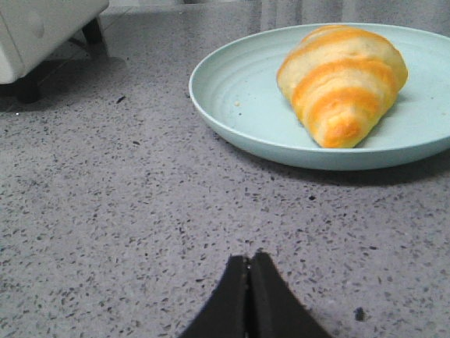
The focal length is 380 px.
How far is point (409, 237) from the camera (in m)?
0.18
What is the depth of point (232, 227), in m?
0.19
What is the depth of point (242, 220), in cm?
19.3
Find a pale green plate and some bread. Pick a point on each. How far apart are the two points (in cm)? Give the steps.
Pale green plate: pixel (235, 102), depth ≈ 28.7 cm
Bread: pixel (342, 82), depth ≈ 22.4 cm
Gap in the image plane ≈ 6.6 cm
Depth gap = 28.7 − 22.4 = 6.3 cm
Distance = √(gap in the image plane² + depth gap²) = √(6.6² + 6.3²) = 9.1 cm
